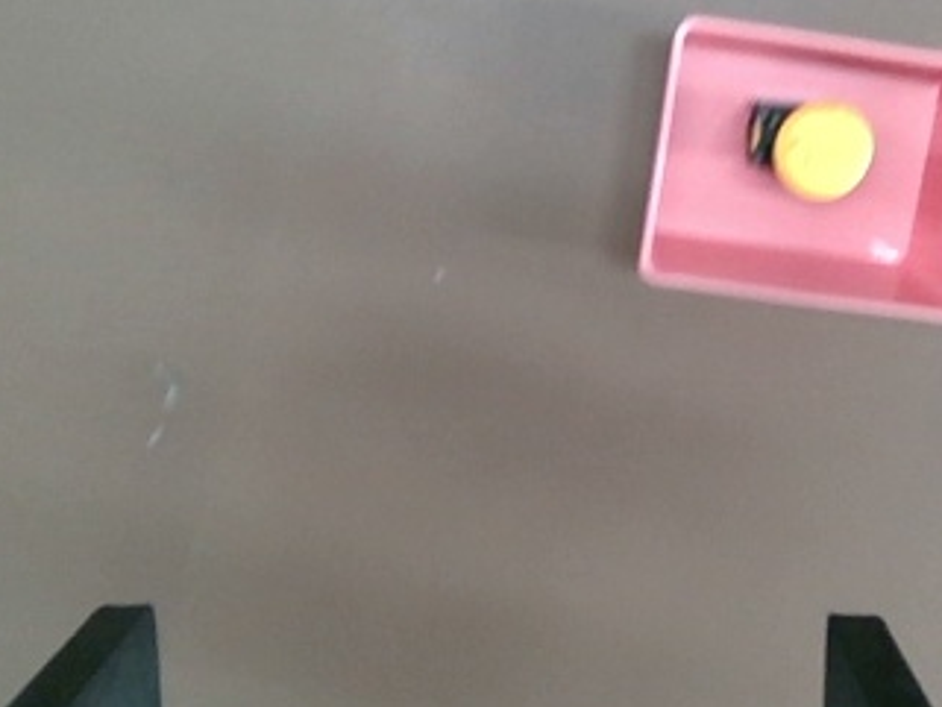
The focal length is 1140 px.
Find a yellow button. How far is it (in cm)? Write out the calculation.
Position in the image: (826, 145)
Endpoints: (773, 152), (873, 152)
Apparent span = 873 − 773 = 100 px
Actual span ≈ 4.0 cm
Distance = focal length × actual span / apparent span = 1140 × 4.0 / 100 = 45.6 cm
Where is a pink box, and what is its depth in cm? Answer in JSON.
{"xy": [899, 247], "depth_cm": 54.1}
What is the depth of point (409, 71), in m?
0.52
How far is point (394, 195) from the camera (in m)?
0.53
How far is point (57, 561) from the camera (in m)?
0.55
